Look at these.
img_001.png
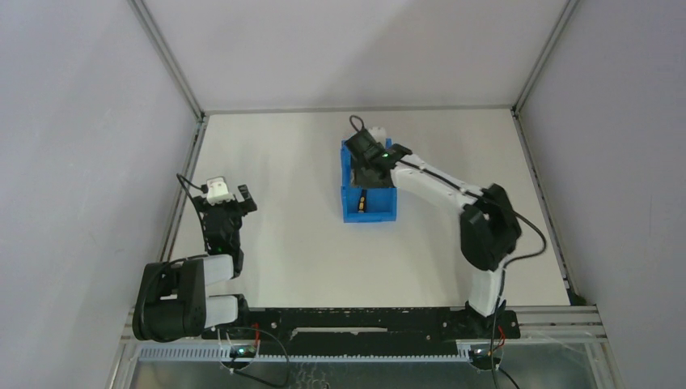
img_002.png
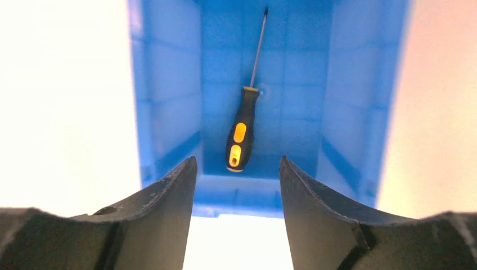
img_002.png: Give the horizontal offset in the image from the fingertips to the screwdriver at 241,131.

0.003 m right

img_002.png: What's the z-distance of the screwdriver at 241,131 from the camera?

Approximately 0.233 m

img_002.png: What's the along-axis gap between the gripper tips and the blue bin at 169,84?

Approximately 0.057 m

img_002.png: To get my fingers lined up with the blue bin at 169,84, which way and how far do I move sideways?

0.050 m left

